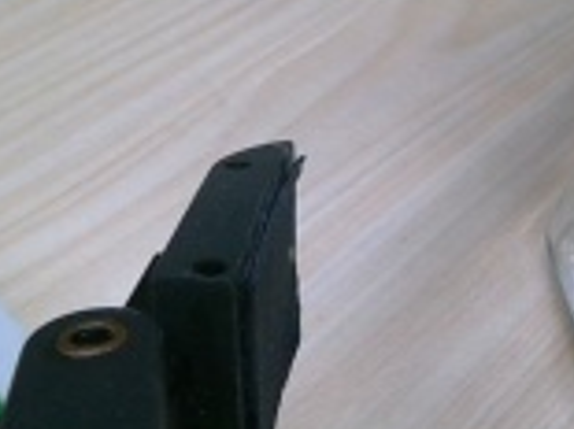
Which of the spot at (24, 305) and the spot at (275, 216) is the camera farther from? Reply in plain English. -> As for the spot at (24, 305) and the spot at (275, 216), the farther away is the spot at (24, 305).
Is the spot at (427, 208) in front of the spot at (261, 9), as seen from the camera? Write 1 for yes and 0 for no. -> 1
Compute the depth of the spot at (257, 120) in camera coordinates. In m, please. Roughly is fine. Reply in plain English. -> The distance between the lens and the spot at (257, 120) is 0.24 meters.
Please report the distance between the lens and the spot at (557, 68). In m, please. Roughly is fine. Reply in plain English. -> The distance between the lens and the spot at (557, 68) is 0.26 meters.
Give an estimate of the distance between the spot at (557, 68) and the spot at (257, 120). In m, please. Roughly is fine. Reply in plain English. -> Between the spot at (557, 68) and the spot at (257, 120), the distance is 0.10 meters.
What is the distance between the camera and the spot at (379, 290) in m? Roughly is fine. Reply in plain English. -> The z-distance from the camera to the spot at (379, 290) is 0.21 meters.
